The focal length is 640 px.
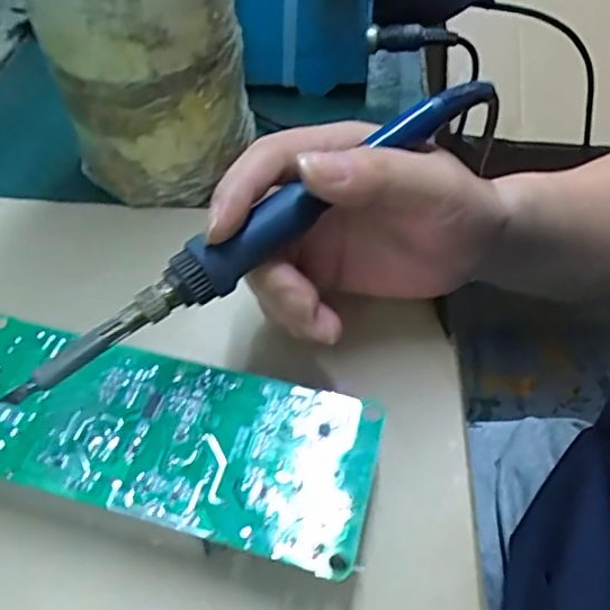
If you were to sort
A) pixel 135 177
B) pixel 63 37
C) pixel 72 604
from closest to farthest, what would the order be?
1. pixel 72 604
2. pixel 63 37
3. pixel 135 177

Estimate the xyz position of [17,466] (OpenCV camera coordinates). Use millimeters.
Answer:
(-99, 56, 218)

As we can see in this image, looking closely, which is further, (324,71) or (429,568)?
(324,71)

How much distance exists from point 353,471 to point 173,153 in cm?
18.9

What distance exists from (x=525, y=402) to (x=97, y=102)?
1.04m

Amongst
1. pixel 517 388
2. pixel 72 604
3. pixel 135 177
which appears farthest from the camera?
pixel 517 388

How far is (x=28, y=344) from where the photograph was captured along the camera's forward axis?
250 mm

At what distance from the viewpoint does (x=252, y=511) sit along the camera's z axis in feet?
0.69

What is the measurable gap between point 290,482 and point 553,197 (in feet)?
0.61

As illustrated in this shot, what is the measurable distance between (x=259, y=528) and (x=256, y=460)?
0.02 meters

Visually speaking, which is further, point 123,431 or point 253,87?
point 253,87

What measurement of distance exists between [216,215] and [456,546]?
5.67 inches

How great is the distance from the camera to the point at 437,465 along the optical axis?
250 mm

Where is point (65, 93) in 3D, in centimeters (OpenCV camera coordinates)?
(-11.6, -10.2, 30.7)

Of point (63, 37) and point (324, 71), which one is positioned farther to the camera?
point (324, 71)

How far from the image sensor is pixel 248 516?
0.686 ft

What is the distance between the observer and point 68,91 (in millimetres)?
304

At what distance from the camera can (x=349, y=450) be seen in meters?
0.23

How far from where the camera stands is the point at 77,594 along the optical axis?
0.22 metres

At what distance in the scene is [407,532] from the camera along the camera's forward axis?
9.16 inches

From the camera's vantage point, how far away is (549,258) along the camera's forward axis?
0.32 metres

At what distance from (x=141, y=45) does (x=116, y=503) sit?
0.622 ft

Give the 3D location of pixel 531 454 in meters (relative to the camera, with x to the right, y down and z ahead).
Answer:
(0.163, 0.107, 0.460)
